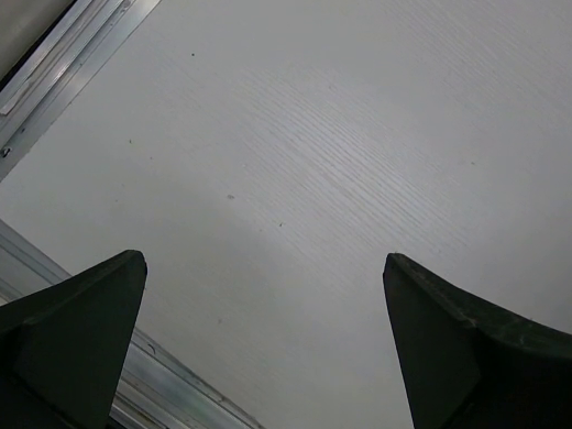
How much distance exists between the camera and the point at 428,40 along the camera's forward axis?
1.270ft

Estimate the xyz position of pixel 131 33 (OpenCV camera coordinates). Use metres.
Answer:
(-0.131, -0.153, 0.360)

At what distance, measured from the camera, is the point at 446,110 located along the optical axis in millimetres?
387

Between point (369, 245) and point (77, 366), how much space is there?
0.300m

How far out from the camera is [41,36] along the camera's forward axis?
38.3 centimetres

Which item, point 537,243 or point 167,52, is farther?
point 537,243

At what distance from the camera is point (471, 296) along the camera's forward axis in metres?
0.101

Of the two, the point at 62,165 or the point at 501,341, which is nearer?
the point at 501,341

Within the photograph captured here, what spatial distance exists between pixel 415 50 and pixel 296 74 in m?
0.110

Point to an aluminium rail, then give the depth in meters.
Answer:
(54, 66), 0.372 meters

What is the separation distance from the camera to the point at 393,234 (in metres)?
0.377

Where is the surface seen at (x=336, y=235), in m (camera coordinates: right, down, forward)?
(0.043, 0.018, 0.372)

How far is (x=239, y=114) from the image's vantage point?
36.8 centimetres

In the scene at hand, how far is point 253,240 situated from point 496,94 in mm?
256

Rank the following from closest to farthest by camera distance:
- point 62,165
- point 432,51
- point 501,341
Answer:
point 501,341
point 62,165
point 432,51

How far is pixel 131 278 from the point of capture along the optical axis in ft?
0.452

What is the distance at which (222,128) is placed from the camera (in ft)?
1.201

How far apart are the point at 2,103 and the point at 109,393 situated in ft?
1.167
